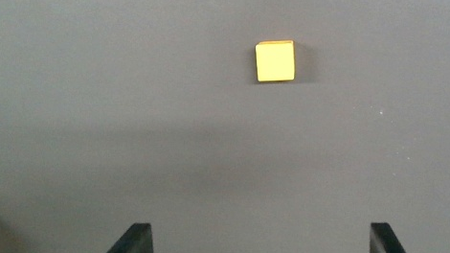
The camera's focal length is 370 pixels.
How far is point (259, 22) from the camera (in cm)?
54.5
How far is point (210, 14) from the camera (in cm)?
54.6
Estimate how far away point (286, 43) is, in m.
0.50
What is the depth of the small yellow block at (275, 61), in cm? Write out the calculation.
Physical span ≈ 5.4 cm
Edges: (274, 41), (276, 81)
Apparent span = √((276 − 274)² + (81 − 41)²) = 40 px
Distance from the camera = focal length × physical span ÷ apparent span = 370 × 5.4 ÷ 40 = 50.0 cm
